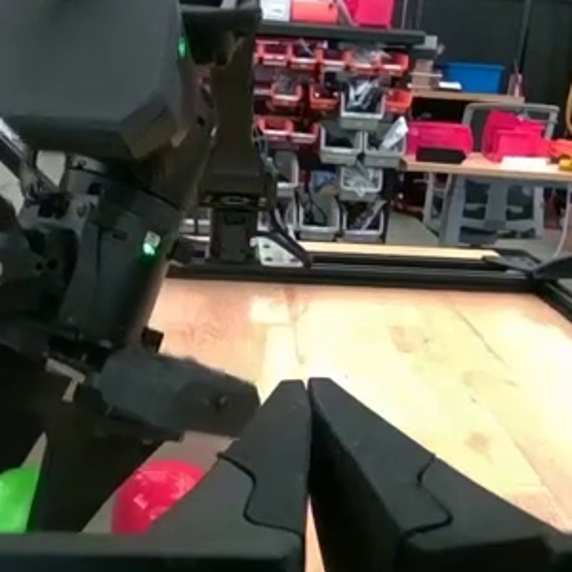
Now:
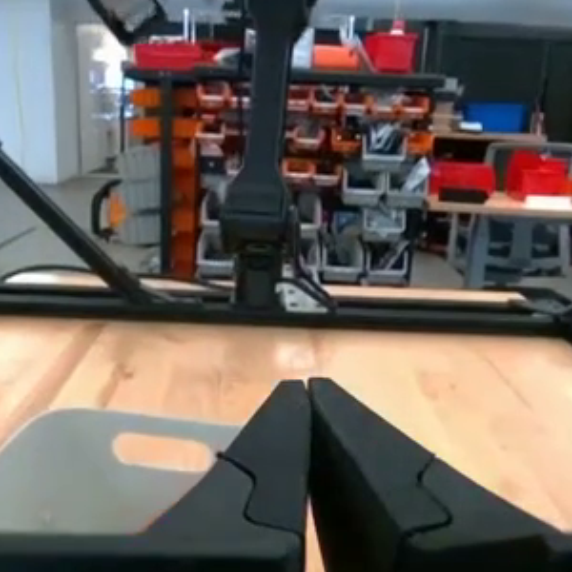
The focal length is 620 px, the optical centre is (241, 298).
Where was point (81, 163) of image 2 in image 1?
hidden
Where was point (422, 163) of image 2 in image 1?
[400, 121]
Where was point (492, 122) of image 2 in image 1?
[471, 82]
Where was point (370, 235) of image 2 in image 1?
[347, 194]
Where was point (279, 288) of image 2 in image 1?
[254, 242]
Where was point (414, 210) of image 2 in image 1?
[391, 170]
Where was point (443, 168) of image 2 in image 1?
[421, 128]
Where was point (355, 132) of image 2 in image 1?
[333, 89]
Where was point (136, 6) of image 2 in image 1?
out of view
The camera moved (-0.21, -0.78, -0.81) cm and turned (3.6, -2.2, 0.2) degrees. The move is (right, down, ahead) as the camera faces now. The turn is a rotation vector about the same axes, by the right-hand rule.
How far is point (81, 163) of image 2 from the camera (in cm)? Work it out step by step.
Same point in image 1: hidden, so can't triangulate
Depth ≈ 490.5 cm
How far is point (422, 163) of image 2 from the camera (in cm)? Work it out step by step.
Same point in image 1: (400, 121)
Lens distortion: small
Corrected for the turn = (400, 121) rotated by (-3.6, 2.2, -0.2) degrees = (422, 160)
Disparity in y = 160 - 163 = -3 px, too small to triangulate
Depth ≈ 209.9 cm
